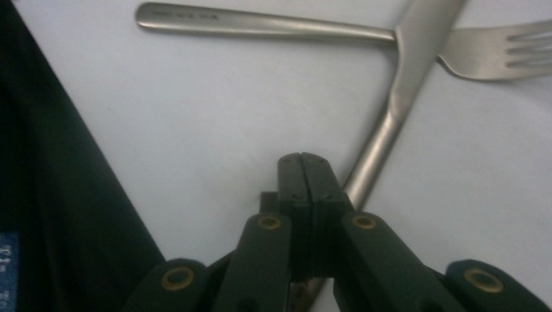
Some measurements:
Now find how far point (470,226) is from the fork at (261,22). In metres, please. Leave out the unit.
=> 0.120
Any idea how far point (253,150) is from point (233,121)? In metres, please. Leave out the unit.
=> 0.015
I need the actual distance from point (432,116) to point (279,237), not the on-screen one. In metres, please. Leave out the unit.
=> 0.090
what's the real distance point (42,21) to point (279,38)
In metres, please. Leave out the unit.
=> 0.114
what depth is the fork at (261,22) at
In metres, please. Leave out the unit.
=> 0.125
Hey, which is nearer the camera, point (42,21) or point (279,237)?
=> point (279,237)
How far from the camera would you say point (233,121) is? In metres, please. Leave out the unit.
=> 0.121
